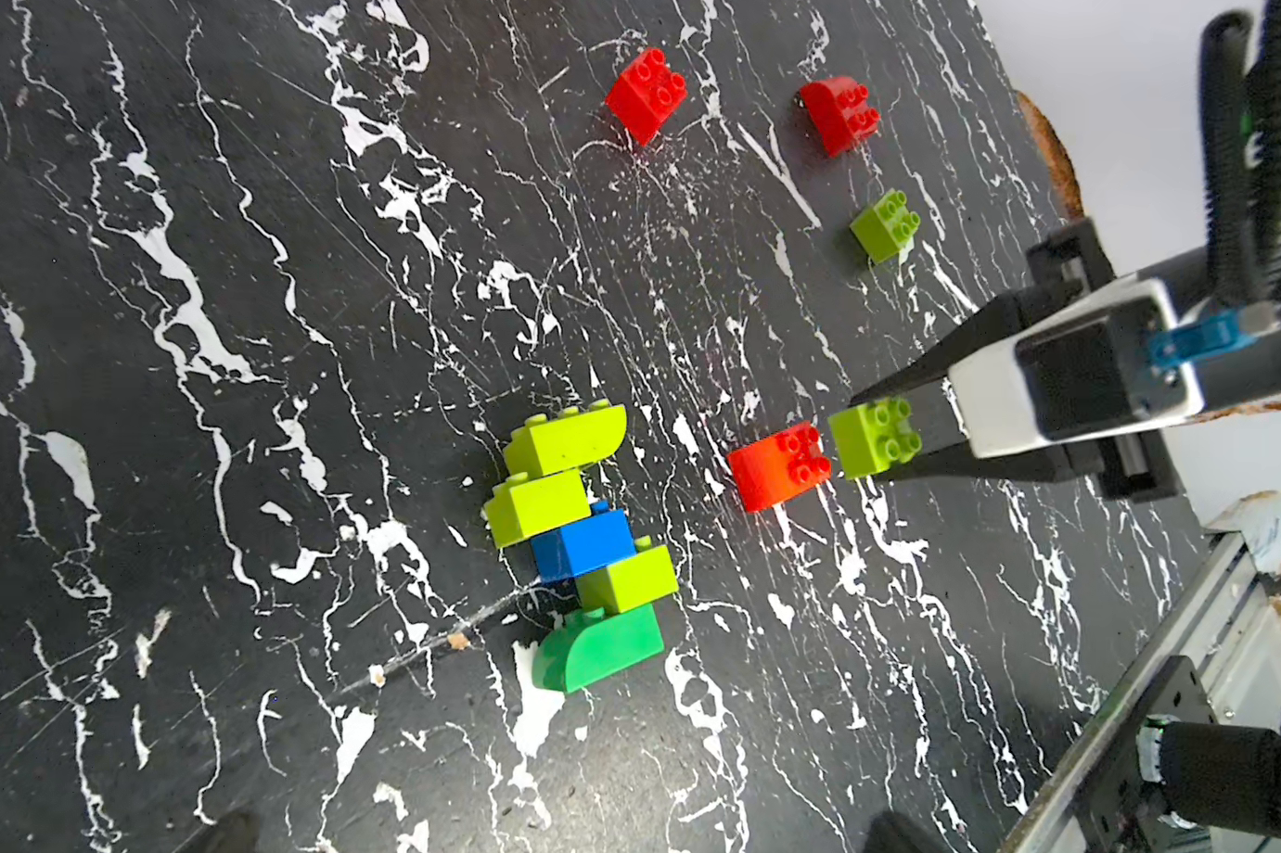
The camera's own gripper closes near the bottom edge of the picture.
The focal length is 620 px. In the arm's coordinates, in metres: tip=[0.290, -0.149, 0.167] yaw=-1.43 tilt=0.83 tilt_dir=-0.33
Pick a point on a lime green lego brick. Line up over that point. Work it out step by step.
Lime green lego brick: pixel (570, 441)
Going straight down, the gripper lands at: (379, 745)
Offset right in the image ≈ 0.061 m
Offset up in the image ≈ 0.109 m
Image right, in the arm's axes = (cos(yaw), sin(yaw)) = (cos(-1.43), sin(-1.43)) = (0.140, -0.990)
Image up, in the arm's axes = (-sin(yaw), cos(yaw)) = (0.990, 0.140)
Move = offset right × image right + offset up × image up = 0.061 × (0.140, -0.990) + 0.109 × (0.990, 0.140) = (0.116, -0.045) m
Goal = tip + move = (0.290, -0.149) + (0.116, -0.045) = (0.406, -0.194) m
Length of the move = √(0.116² + (-0.045)²) = 0.124 m
Lined up to begin with (within 0.02 m)? 0.124 ≥ 0.02, so no
